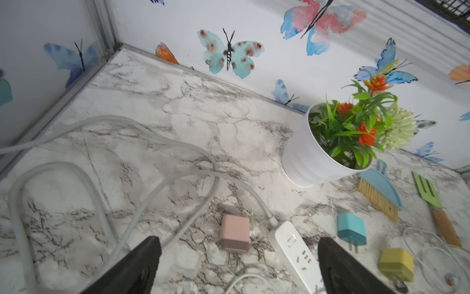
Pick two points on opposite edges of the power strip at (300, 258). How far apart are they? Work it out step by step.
True size ~ 4.7 cm
Opposite edges: (285, 268), (311, 252)
Apparent size = sqrt((311 - 285)**2 + (268 - 252)**2) = 31 px
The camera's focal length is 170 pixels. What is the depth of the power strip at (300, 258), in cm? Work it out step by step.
Depth = focal length * true size / apparent size = 170 * 4.7 / 31 = 25.8 cm
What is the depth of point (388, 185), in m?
0.424
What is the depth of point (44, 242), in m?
0.195
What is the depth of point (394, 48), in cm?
34.0
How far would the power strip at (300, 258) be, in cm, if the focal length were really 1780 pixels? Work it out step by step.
Depth = focal length * true size / apparent size = 1780 * 4.7 / 31 = 269.9 cm
